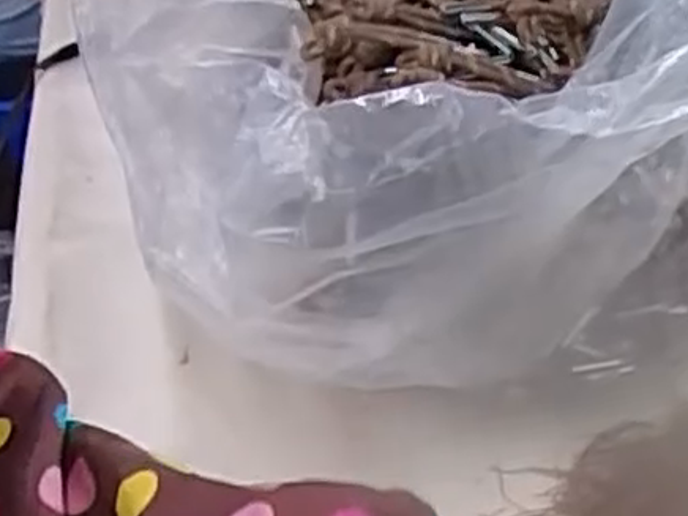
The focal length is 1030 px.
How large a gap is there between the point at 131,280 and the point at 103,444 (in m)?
0.261

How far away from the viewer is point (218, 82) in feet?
1.562

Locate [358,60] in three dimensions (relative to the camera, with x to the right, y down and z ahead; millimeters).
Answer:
(8, -94, 492)

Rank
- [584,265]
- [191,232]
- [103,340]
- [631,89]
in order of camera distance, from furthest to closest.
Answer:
[103,340]
[191,232]
[584,265]
[631,89]

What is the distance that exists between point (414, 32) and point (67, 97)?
360 millimetres

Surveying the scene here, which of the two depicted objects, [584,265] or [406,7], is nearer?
[584,265]

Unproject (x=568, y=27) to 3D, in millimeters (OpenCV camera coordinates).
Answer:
(111, -113, 492)

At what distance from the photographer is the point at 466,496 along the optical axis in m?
0.442

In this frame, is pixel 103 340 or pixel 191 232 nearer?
pixel 191 232

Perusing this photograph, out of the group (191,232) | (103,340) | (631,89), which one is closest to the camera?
(631,89)

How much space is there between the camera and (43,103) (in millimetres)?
788

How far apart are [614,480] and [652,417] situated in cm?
3.9

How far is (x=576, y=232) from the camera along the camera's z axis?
0.431 meters

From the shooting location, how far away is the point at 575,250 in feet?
1.425

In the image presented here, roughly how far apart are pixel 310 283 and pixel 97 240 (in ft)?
0.711

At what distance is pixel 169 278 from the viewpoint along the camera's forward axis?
458 mm

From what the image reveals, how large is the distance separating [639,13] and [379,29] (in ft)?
0.480

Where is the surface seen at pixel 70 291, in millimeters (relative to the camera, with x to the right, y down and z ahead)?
(-147, 17, 601)

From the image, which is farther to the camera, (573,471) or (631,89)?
(573,471)

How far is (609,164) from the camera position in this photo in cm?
35.8

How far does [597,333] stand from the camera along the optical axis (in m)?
0.453

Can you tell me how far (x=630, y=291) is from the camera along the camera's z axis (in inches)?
17.72

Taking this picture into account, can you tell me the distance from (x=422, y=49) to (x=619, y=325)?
0.510 feet
